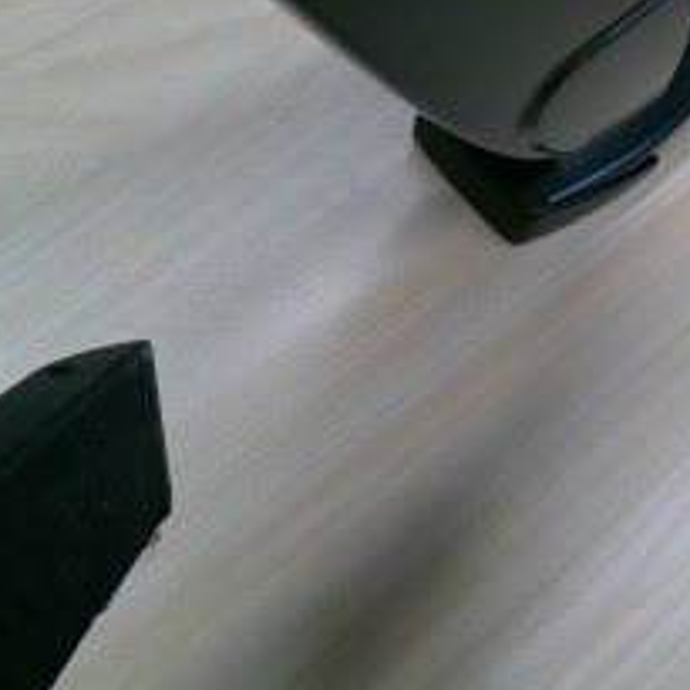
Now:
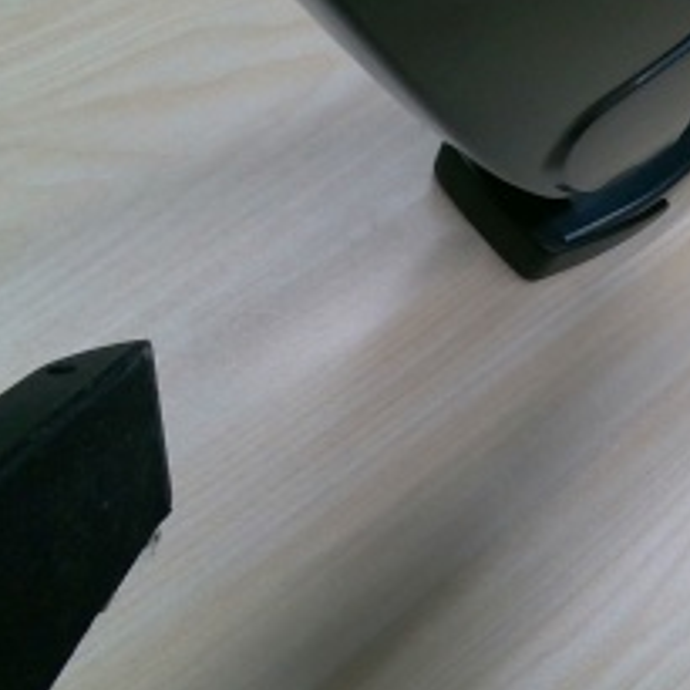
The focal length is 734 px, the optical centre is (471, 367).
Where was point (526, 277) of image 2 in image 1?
[511, 240]
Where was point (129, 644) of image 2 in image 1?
[114, 626]
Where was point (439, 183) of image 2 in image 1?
[418, 143]
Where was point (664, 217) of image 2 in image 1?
[654, 173]
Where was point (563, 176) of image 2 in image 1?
[539, 136]
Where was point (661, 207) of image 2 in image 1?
[650, 163]
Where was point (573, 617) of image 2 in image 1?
[568, 586]
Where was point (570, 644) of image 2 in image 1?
[565, 613]
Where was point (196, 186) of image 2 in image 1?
[166, 153]
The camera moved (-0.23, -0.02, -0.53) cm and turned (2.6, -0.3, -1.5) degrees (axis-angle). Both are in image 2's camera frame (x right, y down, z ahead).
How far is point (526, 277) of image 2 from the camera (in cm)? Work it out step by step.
Match in image 1: (511, 240)
Lens distortion: small
Without the rotation = (511, 240) rotated by (-2.6, 0.3, 1.5) degrees = (517, 275)
Shift in x = 517 - 526 = -9 px, too small to triangulate
Depth ≈ 19.5 cm
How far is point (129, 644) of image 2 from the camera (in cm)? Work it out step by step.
Match in image 1: (114, 626)
Lens distortion: small
Without the rotation = (114, 626) rotated by (-2.6, 0.3, 1.5) degrees = (106, 654)
Shift in x = 106 - 129 = -23 px
Pixels from centre = 106 - 471 = -365 px
Depth = (focal length * move right - pixels from centre * move ahead) / shift = (734 * (-0.23) - (-365) * (-0.53)) / (-23) = (-168.82 - 193.45) / (-23) = -362.27 / (-23) = 15.8 cm
